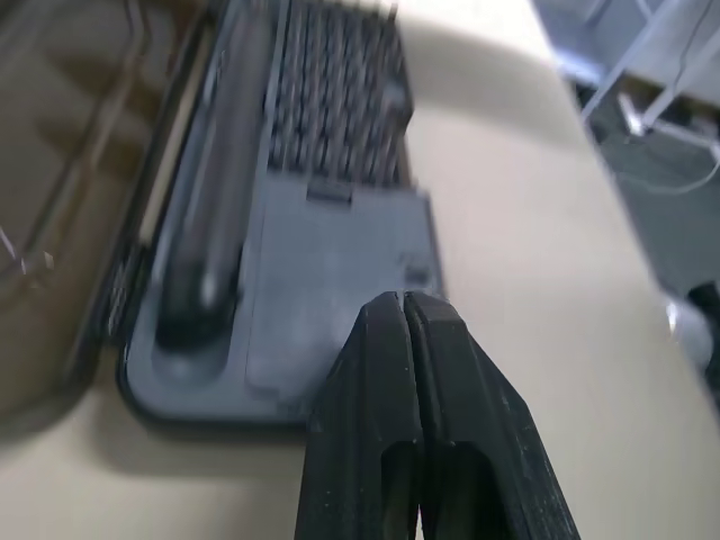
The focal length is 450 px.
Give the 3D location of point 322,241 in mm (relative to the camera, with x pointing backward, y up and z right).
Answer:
(-123, 8, -11)

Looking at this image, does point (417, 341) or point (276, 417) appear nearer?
point (417, 341)

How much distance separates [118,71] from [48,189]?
2.16 inches

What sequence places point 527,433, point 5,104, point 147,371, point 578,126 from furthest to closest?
1. point 578,126
2. point 5,104
3. point 147,371
4. point 527,433

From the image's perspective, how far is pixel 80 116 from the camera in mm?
133

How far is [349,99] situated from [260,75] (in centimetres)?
3.2

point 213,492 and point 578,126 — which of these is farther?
point 578,126

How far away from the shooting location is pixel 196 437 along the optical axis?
0.096m

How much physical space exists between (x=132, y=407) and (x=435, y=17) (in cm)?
26.5

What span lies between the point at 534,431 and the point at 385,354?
0.024 m

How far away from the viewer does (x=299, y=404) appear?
9.7 cm

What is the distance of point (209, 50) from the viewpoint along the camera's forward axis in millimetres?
156

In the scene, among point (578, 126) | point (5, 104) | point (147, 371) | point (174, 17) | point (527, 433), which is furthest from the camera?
point (578, 126)

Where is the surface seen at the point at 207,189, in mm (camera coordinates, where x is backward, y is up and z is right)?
(-116, 21, -40)

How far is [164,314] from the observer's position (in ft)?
0.322

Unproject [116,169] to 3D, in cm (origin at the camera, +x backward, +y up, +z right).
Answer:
(-12.7, 2.9, -7.0)

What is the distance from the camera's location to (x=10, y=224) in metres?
0.109

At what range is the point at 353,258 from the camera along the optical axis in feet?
0.404

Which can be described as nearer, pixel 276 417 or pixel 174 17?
pixel 276 417

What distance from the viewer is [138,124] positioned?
138 mm

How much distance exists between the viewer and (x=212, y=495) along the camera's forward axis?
0.312 ft

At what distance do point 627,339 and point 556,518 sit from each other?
12.5 cm

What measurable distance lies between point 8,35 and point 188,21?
0.199 feet
